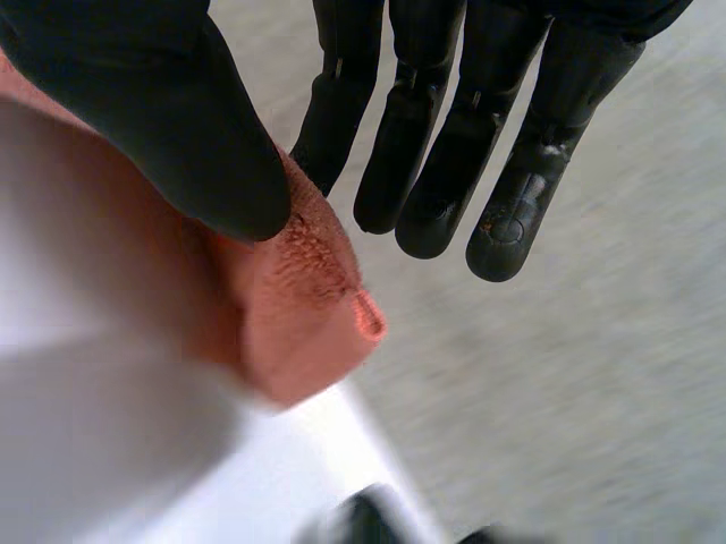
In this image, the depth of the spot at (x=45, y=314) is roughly 22.7 cm.
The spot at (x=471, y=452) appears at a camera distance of 55.5 cm.
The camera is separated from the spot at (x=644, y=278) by 51.8 cm.
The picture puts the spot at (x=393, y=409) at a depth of 57.4 cm.
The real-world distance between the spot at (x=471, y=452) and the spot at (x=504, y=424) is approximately 5.5 cm.
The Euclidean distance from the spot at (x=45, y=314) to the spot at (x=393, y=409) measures 43.2 cm.
